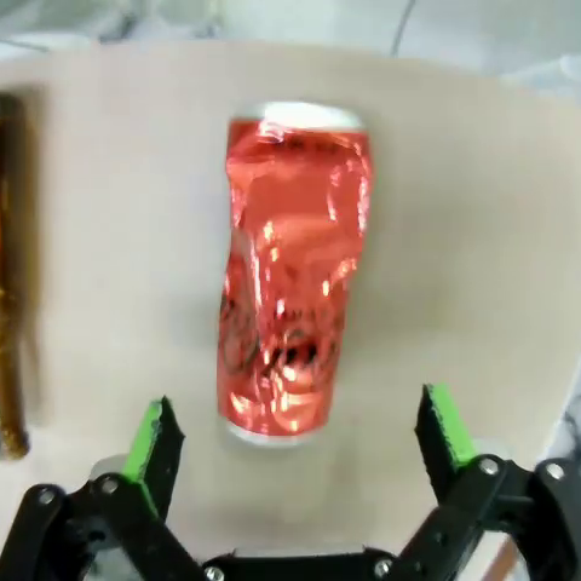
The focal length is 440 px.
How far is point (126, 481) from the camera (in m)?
0.096
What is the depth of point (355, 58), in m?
0.177
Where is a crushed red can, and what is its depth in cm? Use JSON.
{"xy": [299, 170], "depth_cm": 14.5}
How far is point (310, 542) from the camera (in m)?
0.264
